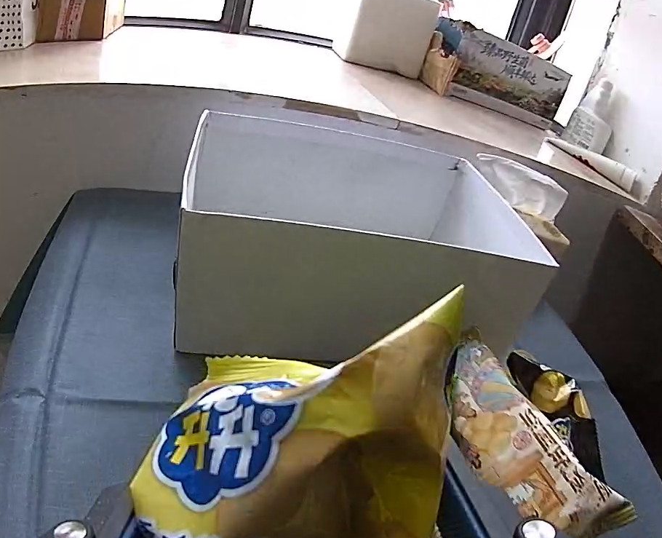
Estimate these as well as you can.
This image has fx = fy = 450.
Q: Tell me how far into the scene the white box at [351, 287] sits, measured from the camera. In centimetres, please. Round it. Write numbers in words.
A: Thirty-one centimetres.
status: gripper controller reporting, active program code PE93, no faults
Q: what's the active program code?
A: it's PE93
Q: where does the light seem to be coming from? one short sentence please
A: bright daylight is coming in through the windows at the back.
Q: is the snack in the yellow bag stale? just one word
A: unknown
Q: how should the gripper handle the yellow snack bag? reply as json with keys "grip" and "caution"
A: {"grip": "pinch it gently by an edge or corner", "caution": "don't squeeze hard, the bag could burst or the contents could get crushed"}
